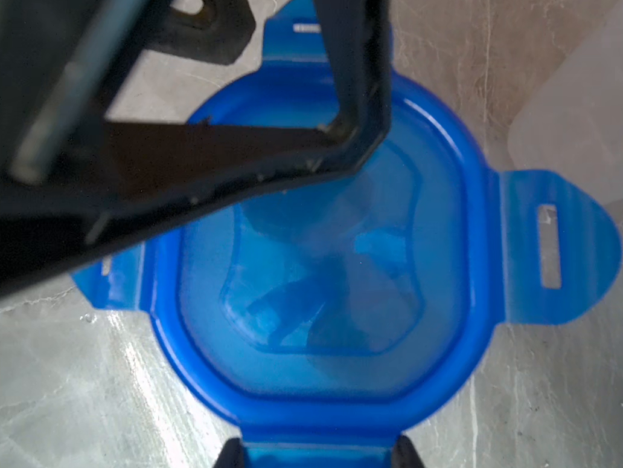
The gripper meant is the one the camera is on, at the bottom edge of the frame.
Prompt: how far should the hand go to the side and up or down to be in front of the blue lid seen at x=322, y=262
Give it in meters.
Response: right 0.000; up 0.040

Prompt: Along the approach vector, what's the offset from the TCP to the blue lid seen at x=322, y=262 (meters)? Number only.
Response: 0.016

